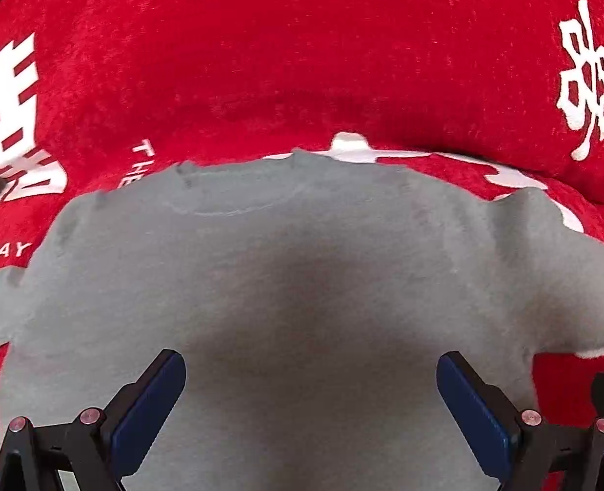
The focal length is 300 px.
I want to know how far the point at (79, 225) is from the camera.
About 24.9 cm.
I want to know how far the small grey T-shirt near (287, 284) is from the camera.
About 19.8 cm.
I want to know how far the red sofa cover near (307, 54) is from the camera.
About 23.0 cm.
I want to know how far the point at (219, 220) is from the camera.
About 24.2 cm.
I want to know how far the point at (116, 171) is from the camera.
About 34.6 cm.
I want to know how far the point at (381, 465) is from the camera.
About 12.2 cm.
